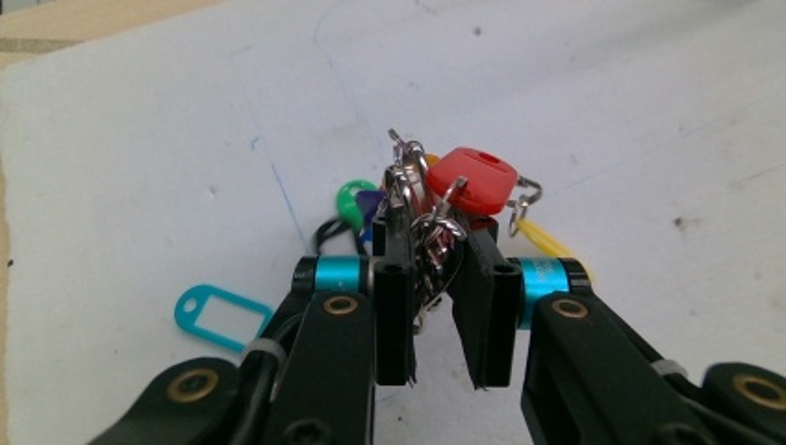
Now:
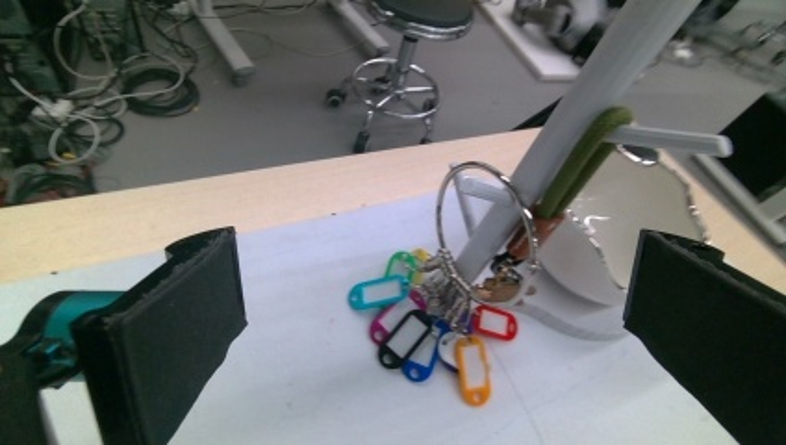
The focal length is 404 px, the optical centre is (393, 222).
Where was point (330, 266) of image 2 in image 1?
out of view
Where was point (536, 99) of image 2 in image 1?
out of view
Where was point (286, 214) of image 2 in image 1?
out of view
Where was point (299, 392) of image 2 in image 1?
[577, 50]
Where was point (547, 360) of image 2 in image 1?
out of view
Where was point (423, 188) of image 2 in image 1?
out of view
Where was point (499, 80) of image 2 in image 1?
out of view
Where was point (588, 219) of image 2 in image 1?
out of view
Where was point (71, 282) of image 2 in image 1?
out of view
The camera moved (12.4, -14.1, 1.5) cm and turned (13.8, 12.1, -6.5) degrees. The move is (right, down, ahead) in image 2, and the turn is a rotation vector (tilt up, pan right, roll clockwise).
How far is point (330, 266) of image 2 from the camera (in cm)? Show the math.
Same point in image 1: out of view, so can't triangulate
Estimated depth ≈ 32.1 cm
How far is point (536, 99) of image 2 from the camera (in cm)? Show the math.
Same point in image 1: out of view, so can't triangulate
Estimated depth ≈ 178.1 cm
